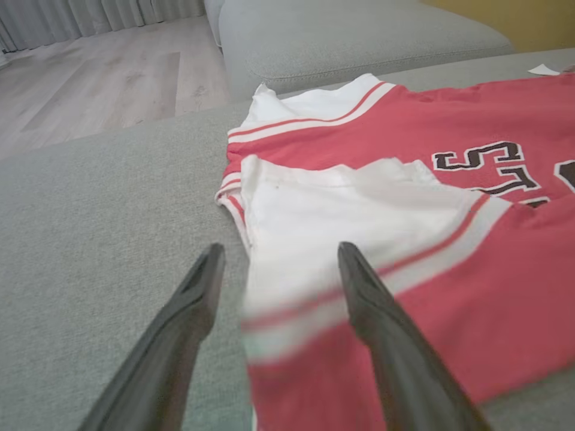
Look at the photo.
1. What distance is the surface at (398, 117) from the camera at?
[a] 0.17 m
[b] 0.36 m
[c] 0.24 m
[c]
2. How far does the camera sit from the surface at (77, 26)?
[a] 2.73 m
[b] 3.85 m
[a]
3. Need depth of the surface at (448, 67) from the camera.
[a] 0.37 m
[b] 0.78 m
[a]
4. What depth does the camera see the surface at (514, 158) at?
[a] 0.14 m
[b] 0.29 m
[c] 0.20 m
[c]
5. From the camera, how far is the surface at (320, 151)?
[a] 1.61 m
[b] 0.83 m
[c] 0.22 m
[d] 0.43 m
[c]
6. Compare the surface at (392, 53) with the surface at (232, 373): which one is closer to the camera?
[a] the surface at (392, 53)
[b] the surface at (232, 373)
[b]
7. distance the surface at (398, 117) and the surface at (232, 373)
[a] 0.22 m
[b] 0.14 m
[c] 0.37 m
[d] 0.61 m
[a]
